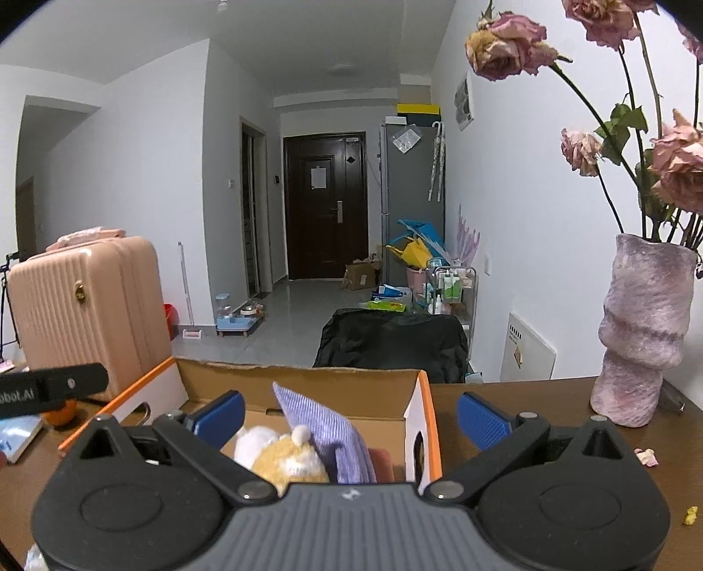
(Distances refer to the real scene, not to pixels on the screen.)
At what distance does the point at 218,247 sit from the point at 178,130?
1.13 m

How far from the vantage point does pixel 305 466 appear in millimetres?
187

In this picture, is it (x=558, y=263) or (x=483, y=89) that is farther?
(x=483, y=89)

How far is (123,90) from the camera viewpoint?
197.2cm

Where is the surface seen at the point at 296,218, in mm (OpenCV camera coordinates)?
(-801, -1413, 4479)

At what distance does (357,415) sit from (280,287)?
416.0 cm

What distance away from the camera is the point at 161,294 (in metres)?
0.45

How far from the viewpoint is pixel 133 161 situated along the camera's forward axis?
7.229ft

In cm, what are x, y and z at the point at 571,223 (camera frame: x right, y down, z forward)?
(63.7, -27.4, 77.0)

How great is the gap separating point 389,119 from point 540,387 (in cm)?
270.6

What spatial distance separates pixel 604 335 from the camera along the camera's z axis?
1.068 ft

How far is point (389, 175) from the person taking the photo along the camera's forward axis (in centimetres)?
259.8

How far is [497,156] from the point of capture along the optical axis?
130.3cm

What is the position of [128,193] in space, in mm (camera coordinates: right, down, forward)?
(-2038, -1124, 2301)

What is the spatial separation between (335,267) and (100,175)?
3.35 meters

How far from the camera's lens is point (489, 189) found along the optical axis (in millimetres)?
1473

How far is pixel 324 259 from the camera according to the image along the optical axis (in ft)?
15.30

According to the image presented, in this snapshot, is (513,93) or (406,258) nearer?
(513,93)

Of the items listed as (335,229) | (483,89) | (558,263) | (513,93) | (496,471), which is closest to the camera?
(496,471)

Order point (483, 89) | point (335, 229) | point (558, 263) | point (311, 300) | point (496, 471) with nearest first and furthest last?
point (496, 471)
point (558, 263)
point (483, 89)
point (311, 300)
point (335, 229)

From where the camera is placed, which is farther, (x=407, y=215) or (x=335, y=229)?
(x=335, y=229)

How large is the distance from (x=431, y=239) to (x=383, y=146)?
95.6cm

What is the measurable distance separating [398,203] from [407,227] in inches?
12.60
